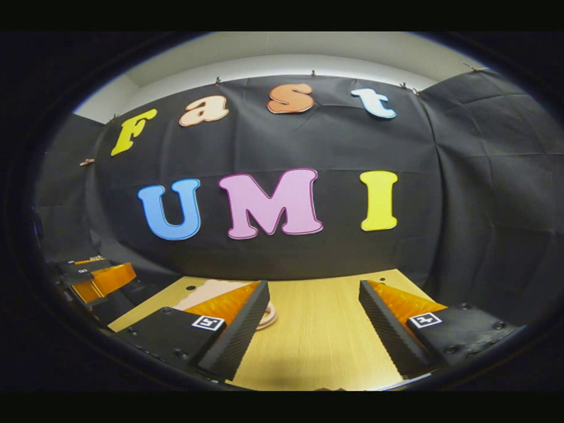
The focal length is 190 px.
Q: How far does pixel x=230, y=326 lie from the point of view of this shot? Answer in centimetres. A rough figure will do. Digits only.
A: 8
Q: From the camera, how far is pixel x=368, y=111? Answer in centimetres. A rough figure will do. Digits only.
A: 69
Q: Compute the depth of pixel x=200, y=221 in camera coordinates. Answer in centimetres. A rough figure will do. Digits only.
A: 72
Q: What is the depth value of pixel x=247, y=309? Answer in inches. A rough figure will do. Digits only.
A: 4
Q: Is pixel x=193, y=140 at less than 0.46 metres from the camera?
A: no
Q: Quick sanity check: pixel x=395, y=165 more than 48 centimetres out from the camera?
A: yes
